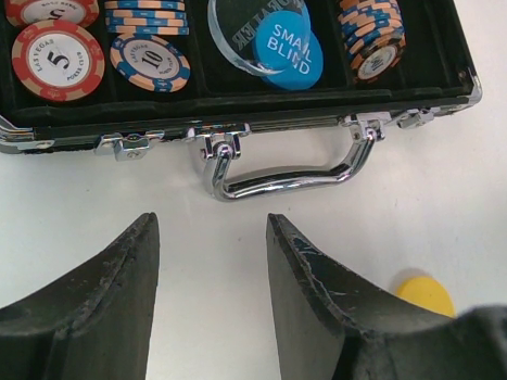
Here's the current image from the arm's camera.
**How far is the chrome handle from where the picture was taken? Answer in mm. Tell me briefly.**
Maybe 224 mm.

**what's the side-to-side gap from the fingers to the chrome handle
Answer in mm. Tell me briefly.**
Estimate: 5 mm right.

